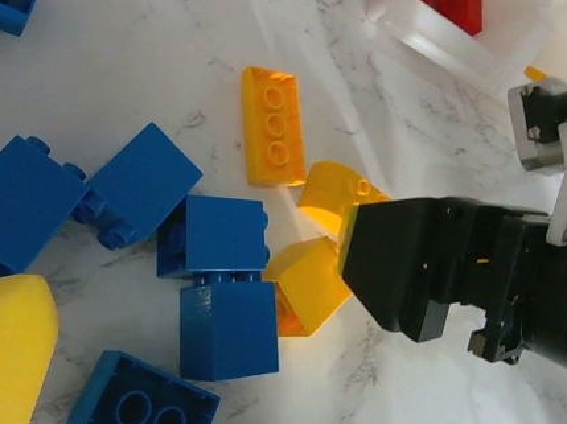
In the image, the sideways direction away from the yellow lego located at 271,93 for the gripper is right.
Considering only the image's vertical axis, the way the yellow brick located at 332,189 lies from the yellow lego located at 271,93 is down.
